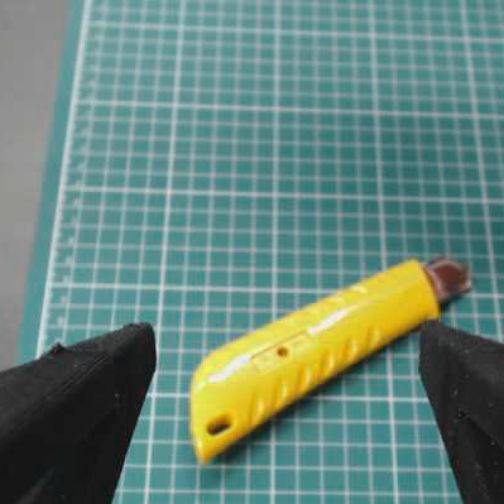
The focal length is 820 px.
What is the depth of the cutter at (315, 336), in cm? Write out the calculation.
Real size ≈ 3.0 cm
Edge pixels: (298, 310), (338, 373)
Apparent size = √((338 − 298)² + (373 − 310)²) = 75 px
Distance from the camera = focal length × real size / apparent size = 820 × 3.0 / 75 = 32.8 cm
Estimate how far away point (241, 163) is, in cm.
37.7
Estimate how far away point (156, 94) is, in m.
0.39
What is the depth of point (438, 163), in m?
0.38
